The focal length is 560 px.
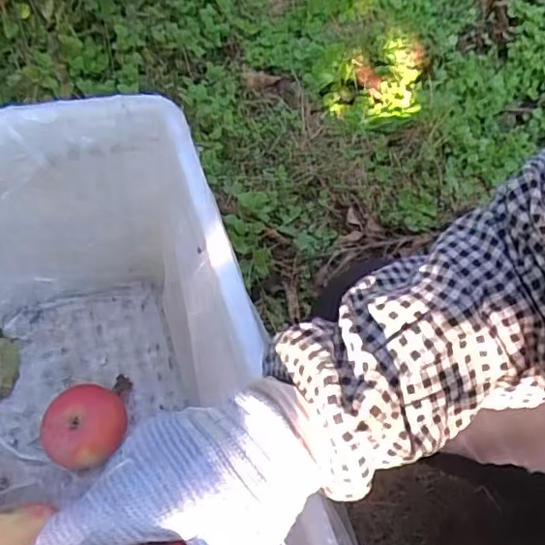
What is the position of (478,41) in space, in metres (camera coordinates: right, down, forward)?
(0.383, -0.430, 1.050)

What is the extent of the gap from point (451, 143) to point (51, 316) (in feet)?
2.04

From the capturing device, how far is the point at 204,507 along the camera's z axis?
0.24 m

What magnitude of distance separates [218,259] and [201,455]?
0.630ft

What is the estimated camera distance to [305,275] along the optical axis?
759 millimetres

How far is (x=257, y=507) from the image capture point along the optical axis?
0.25m

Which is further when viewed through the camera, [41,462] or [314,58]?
[314,58]

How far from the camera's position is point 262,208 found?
0.74 m

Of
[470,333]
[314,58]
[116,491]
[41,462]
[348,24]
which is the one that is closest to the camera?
[116,491]

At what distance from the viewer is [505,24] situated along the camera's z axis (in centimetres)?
105.6

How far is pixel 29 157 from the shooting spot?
48.9cm

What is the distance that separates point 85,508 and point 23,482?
35.8cm

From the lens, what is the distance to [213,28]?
1.04 meters

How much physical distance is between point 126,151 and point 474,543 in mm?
438

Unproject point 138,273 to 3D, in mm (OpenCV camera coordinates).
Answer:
(-163, 1, 694)

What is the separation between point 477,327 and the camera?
1.014 feet

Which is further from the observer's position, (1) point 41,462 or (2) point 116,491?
(1) point 41,462

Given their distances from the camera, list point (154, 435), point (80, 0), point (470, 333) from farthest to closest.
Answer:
1. point (80, 0)
2. point (470, 333)
3. point (154, 435)

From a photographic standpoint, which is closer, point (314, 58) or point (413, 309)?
point (413, 309)

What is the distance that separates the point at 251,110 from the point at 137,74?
18.6 cm

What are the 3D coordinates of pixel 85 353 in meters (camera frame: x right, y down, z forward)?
(-0.211, 0.092, 0.642)

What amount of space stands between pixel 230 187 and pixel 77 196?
11.66 inches

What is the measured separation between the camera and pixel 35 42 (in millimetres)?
906
